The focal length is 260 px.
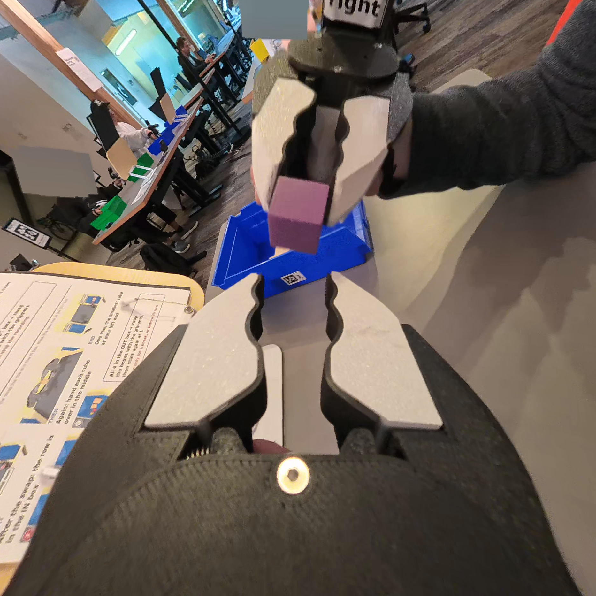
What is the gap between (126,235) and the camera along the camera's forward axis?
2.60 m

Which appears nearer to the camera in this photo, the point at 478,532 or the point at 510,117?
the point at 478,532

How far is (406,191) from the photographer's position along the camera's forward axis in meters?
0.27

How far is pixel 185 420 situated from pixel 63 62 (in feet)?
16.20

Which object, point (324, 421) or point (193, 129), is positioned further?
point (193, 129)

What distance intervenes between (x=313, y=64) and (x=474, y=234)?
32.8 centimetres

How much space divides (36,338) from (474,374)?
504 millimetres

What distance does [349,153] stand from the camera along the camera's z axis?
133 millimetres

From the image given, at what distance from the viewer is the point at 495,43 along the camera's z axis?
1.73 metres

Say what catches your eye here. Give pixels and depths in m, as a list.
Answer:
- purple cube [299, 213]: 0.116 m
- blue bin [251, 255]: 0.624 m
- instruction sheet [55, 355]: 0.292 m

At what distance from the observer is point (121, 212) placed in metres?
2.23

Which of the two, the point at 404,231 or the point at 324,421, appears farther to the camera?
the point at 404,231

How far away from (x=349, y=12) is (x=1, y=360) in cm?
45.2

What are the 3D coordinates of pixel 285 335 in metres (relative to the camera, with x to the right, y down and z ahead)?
(-0.022, 0.068, 0.469)

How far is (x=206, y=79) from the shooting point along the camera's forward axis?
375.9cm

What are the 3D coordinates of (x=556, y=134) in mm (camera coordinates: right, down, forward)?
(259, -164, 261)

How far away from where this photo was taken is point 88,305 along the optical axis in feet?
1.10

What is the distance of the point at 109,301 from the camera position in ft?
1.14
